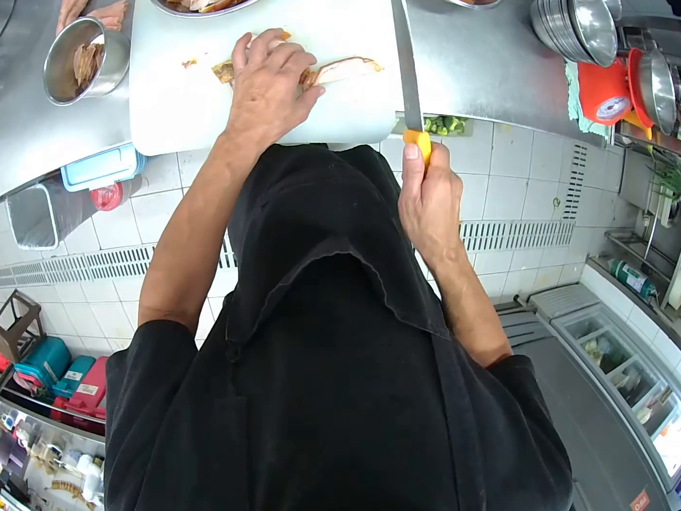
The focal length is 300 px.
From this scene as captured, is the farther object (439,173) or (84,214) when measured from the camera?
(84,214)

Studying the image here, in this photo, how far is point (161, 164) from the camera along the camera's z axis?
3.688 ft

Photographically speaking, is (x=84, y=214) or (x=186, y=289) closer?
(x=186, y=289)

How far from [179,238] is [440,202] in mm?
279

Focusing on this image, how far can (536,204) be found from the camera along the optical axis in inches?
59.89

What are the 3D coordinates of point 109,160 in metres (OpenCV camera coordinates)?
(-0.740, -0.316, 0.698)

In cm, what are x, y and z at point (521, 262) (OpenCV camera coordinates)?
(120.5, 4.0, 169.8)

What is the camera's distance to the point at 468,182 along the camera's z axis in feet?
4.60

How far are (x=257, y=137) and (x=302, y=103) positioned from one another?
6.9 centimetres

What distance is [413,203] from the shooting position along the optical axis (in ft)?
0.97

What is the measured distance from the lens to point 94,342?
1565 mm

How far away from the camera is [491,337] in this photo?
0.34 m

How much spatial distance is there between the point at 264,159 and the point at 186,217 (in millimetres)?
521

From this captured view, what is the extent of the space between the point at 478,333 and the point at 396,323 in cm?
15.1

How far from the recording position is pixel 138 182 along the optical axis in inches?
44.19

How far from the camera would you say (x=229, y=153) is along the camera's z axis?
0.29 metres

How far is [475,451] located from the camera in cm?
16.2

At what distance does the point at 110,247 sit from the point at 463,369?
1.71m

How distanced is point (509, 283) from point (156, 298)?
2013 millimetres

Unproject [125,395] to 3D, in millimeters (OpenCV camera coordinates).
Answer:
(-190, 124, 188)
